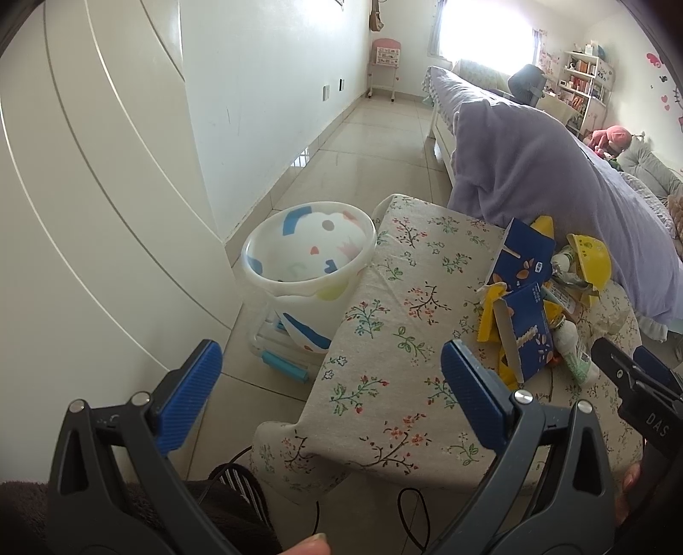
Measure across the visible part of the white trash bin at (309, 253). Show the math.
Physical size ≈ 19.2 cm
Edges: (277, 315), (331, 201)
Apparent size = √((331 − 277)² + (315 − 201)²) = 126 px
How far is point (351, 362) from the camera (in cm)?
22.8
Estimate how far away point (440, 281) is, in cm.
29.7
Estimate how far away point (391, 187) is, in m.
1.054
